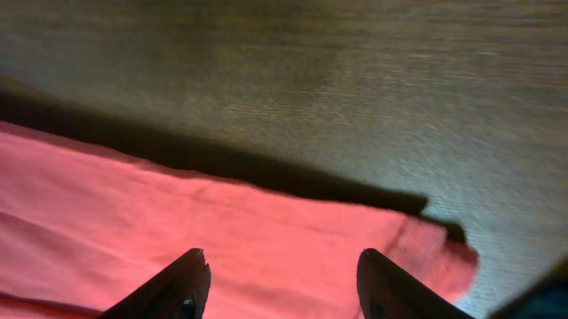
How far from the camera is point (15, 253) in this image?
8.26 inches

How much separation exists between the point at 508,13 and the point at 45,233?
0.981ft

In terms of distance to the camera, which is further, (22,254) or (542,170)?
(22,254)

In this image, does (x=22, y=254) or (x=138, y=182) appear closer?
(x=138, y=182)

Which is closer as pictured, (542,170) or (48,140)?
(542,170)

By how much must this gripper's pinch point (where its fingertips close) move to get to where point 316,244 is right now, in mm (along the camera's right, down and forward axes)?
(20, 13, 65)

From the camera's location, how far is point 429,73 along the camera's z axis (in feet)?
0.44

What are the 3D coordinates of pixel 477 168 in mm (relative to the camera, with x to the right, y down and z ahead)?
(97, 5, 142)

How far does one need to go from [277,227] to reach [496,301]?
0.429 feet

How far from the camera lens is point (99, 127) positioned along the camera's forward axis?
0.17m

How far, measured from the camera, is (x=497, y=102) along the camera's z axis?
5.22 inches

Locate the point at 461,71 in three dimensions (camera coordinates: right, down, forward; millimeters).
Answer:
(83, -40, 132)

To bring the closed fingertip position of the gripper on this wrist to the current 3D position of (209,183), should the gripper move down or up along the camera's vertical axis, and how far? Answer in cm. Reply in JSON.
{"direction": "up", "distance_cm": 2.2}

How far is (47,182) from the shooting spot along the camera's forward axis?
17.0 cm

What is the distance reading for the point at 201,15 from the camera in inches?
5.67

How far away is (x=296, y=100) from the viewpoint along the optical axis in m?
0.15

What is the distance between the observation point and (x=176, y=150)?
16.7 cm

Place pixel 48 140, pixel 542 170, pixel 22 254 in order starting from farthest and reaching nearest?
pixel 22 254, pixel 48 140, pixel 542 170

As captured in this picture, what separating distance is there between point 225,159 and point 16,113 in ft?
0.45

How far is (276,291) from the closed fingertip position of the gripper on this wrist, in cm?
9.2

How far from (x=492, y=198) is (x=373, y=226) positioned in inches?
2.41

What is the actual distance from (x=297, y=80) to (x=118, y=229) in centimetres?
13.8

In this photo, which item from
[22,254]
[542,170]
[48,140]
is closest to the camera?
[542,170]

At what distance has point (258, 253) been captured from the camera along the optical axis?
16.6 cm

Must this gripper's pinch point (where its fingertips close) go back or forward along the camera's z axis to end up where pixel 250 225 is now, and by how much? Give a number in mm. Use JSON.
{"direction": "forward", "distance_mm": 65}

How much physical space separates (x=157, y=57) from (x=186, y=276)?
122mm

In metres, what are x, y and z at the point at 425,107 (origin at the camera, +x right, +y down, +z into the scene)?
(0.070, -0.025, 0.138)
